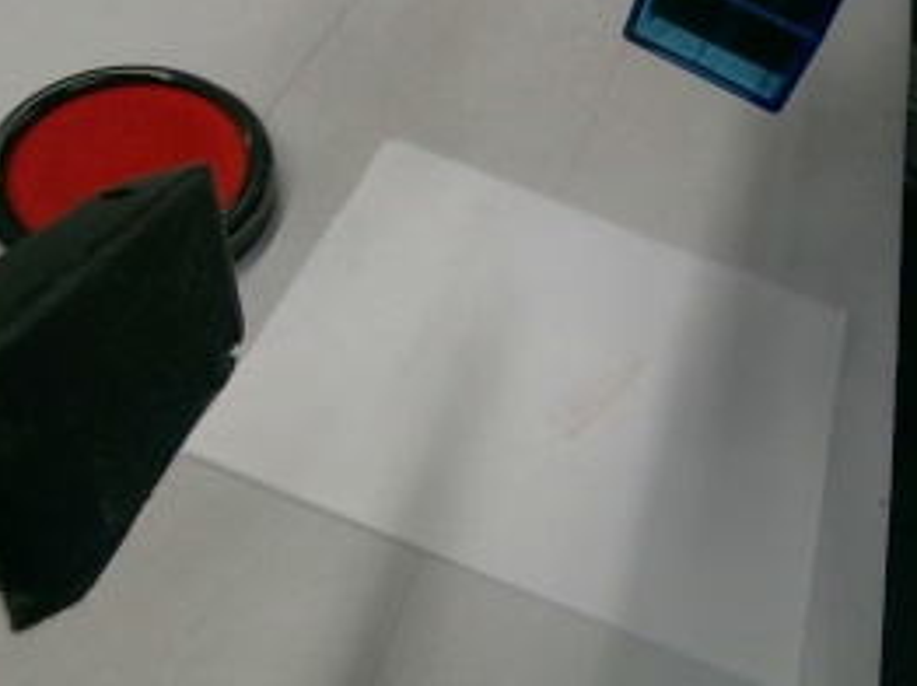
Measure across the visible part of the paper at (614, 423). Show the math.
Real span ≈ 14.7 cm
Edges: (287, 292), (816, 504)
Span in the image = √((816 - 287)² + (504 - 292)²) = 570 px
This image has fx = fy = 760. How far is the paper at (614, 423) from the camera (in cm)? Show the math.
Depth = focal length · real span / span in the image = 760 · 14.7 / 570 = 19.6 cm
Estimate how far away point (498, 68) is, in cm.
25.4
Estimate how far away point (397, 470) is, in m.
0.178
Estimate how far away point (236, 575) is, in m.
0.160
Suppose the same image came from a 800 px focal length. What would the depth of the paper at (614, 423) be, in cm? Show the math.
Depth = focal length · real span / span in the image = 800 · 14.7 / 570 = 20.6 cm
